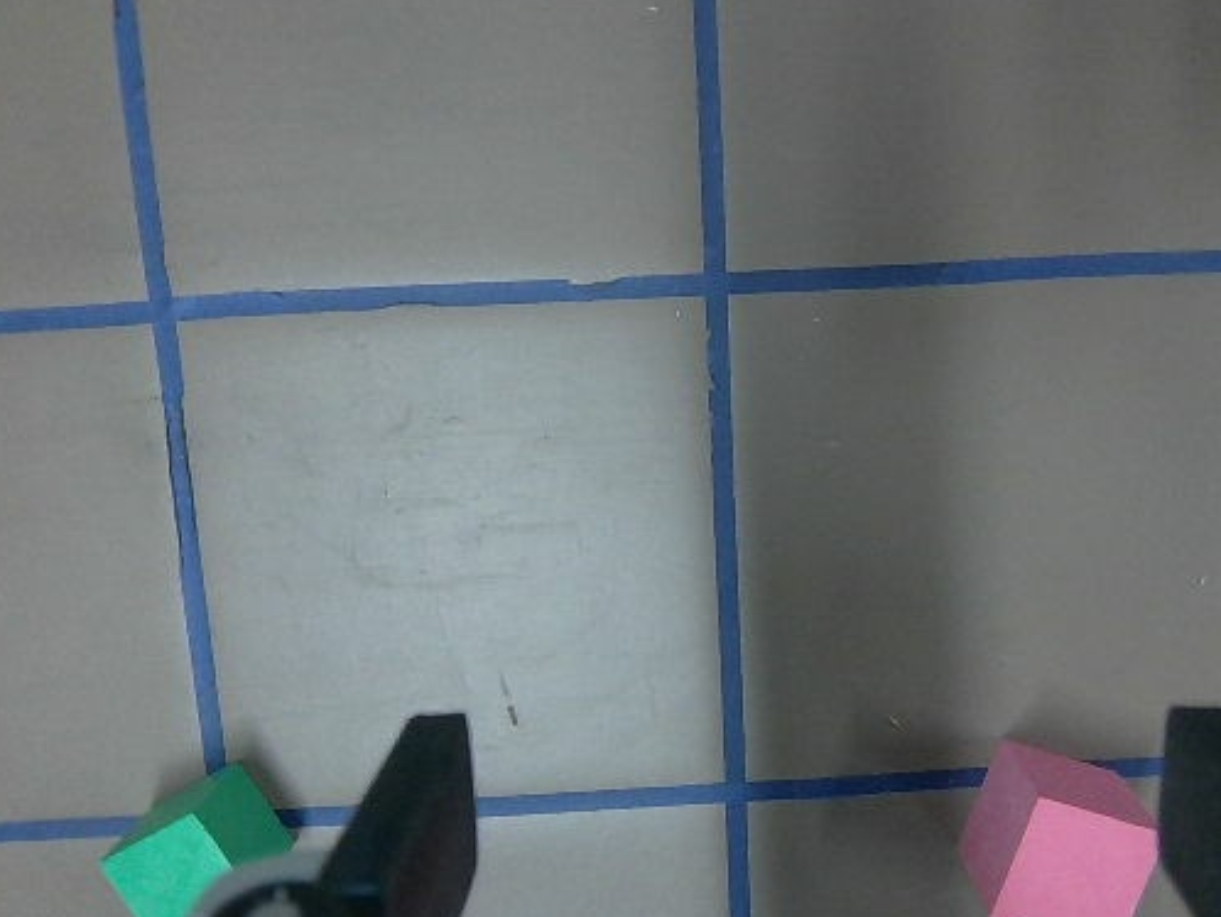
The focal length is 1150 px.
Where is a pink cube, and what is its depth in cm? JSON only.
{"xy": [1060, 837], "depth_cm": 49.5}
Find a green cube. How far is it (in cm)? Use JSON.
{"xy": [214, 825], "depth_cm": 50.2}
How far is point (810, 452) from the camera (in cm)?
51.8
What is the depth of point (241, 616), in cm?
52.2
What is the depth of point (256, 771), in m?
0.54
